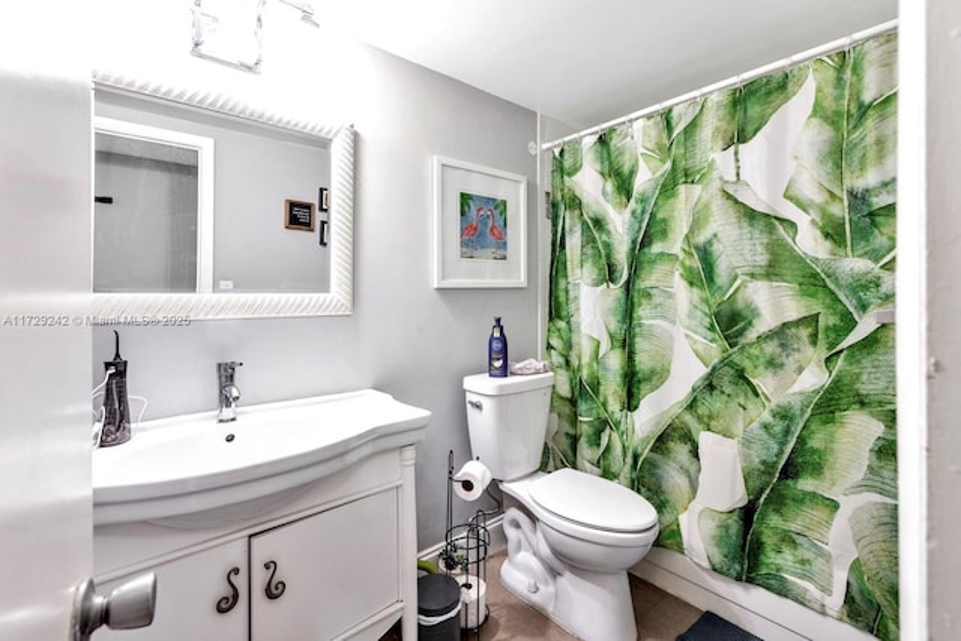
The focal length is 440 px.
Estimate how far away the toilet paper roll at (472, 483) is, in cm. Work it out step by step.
Edges: (483, 463), (458, 497)
Physical span ≈ 15.5 cm
Span in the image = sqrt((483 - 458)^2 + (497 - 463)^2) = 42 px
Distance = focal length * physical span / span in the image = 440 * 15.5 / 42 = 162.4 cm
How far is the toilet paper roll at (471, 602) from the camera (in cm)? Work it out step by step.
Edges: (469, 574), (475, 629)
Physical span ≈ 19.7 cm
Span in the image = sqrt((475 - 469)^2 + (629 - 574)^2) = 55 px
Distance = focal length * physical span / span in the image = 440 * 19.7 / 55 = 157.6 cm
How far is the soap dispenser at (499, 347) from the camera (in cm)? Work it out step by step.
Edges: (498, 316), (498, 377)
Physical span ≈ 26.7 cm
Span in the image = 377 - 316 = 61 px
Distance = focal length * physical span / span in the image = 440 * 26.7 / 61 = 192.6 cm
